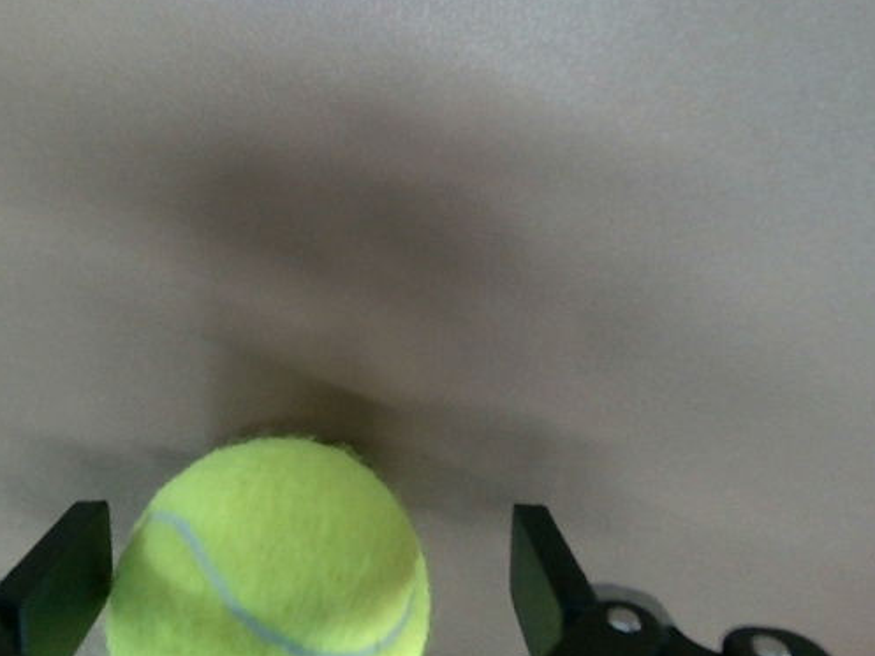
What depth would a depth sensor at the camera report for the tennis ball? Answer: 0.120 m
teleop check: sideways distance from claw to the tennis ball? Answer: left 0.006 m
